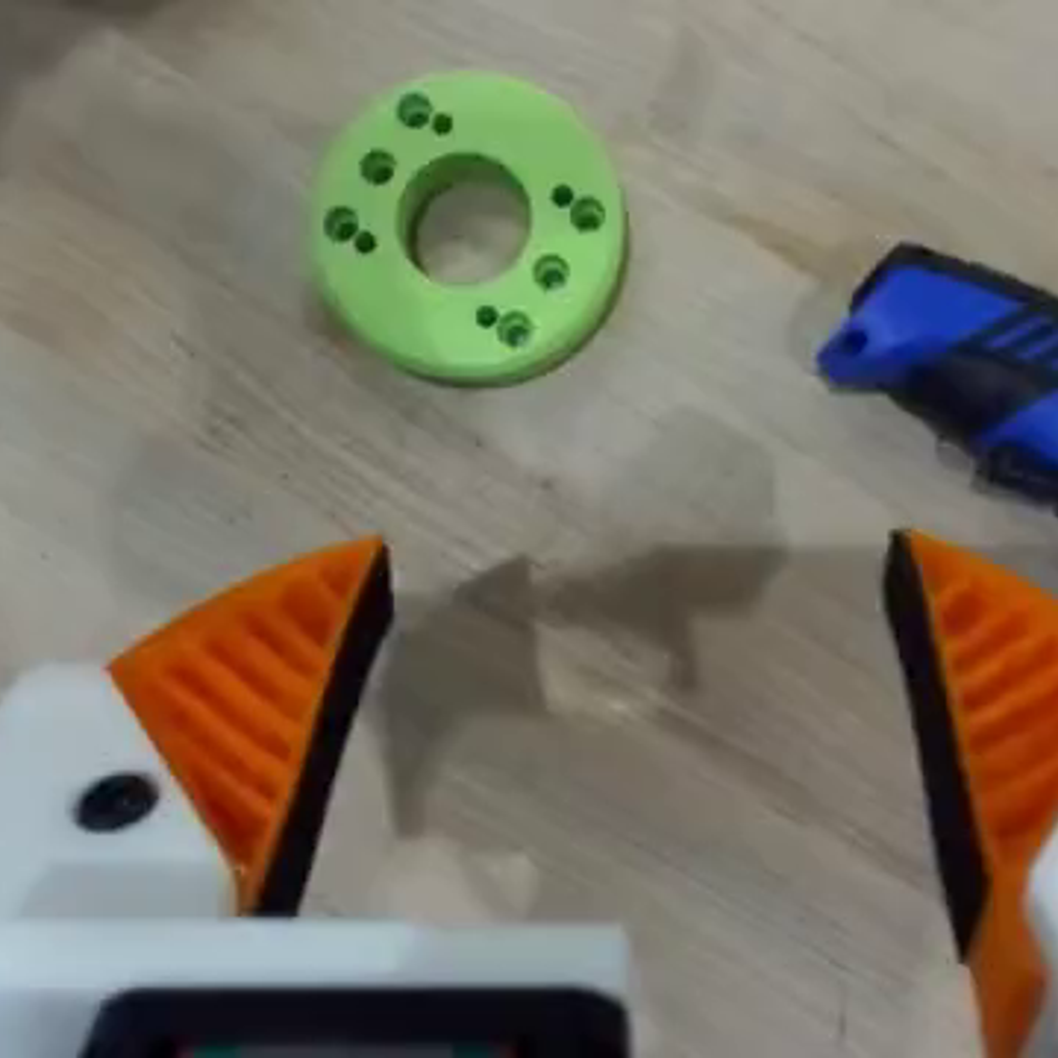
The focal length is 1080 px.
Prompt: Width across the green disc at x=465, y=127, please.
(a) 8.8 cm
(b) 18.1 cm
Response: (a) 8.8 cm

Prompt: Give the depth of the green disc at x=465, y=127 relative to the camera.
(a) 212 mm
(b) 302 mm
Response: (b) 302 mm

